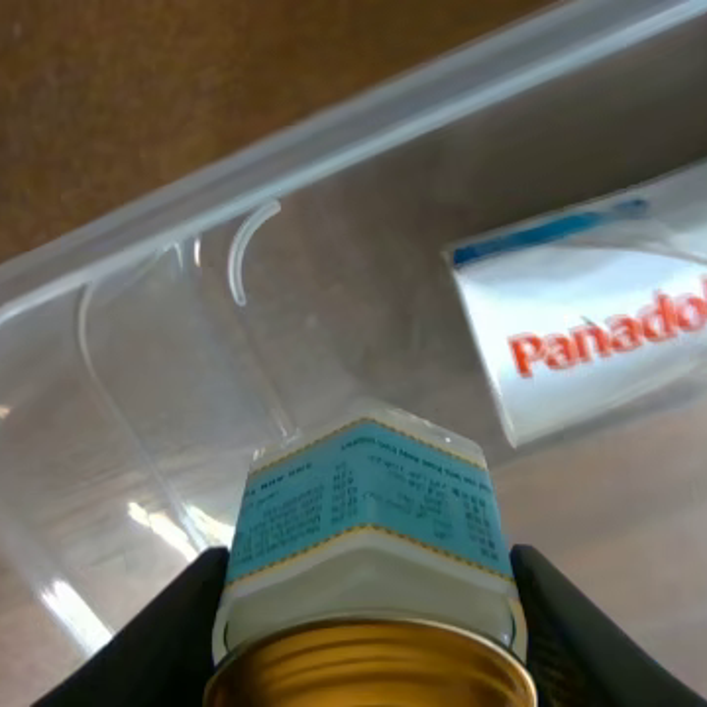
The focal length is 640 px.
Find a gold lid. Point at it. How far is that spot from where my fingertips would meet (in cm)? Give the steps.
Where the fingertips would meet: pixel (371, 580), depth ~ 9.5 cm
Gold lid: pixel (346, 660), depth ~ 7.1 cm
Forward = object depth - fingertip depth = 7.1 - 9.5 = -2.4 cm
Right of the fingertips ~ -0.3 cm
Down from the fingertips ~ 0.0 cm
Distance = sqrt(forward**2 + right**2 + down**2) = sqrt((-2.4)**2 + (-0.3)**2 + 0.0**2) = 2.4 cm
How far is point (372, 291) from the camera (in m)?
0.18
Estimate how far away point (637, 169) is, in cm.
17.0
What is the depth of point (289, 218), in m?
0.18
